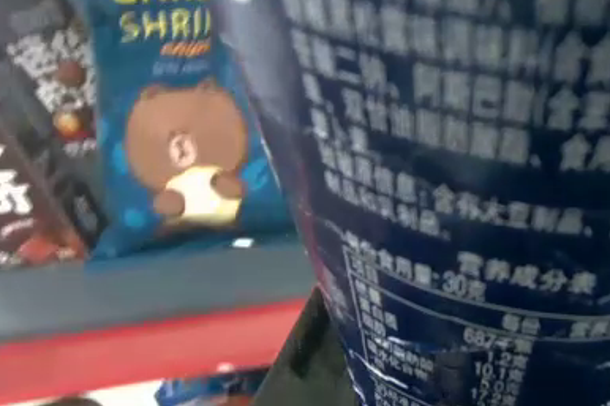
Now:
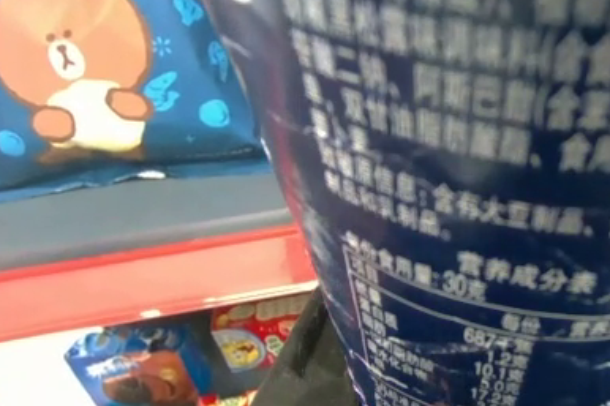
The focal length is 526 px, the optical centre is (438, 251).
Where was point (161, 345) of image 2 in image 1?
[239, 389]
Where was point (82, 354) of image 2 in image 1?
[170, 395]
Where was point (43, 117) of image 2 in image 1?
[161, 198]
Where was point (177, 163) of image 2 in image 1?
[262, 234]
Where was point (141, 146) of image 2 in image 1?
[235, 220]
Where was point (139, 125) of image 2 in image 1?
[235, 203]
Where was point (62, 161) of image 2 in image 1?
[172, 233]
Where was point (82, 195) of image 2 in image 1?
[186, 261]
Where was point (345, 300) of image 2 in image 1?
on the gripper
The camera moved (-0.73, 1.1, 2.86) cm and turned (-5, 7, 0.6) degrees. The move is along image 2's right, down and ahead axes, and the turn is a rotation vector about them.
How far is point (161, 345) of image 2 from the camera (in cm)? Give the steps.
Match in image 1: (239, 389)
Lens distortion: small
Corrected for the turn = (239, 389) rotated by (5, -7, -0.6) degrees = (168, 350)
Shift in x = 168 - 161 = 7 px, too small to triangulate
Estimated depth: about 57.4 cm
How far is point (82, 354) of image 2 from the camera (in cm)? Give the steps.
Match in image 1: (170, 395)
Lens distortion: small
Corrected for the turn = (170, 395) rotated by (5, -7, -0.6) degrees = (91, 359)
Shift in x = 91 - 82 = 9 px, too small to triangulate
Estimated depth: about 57.4 cm
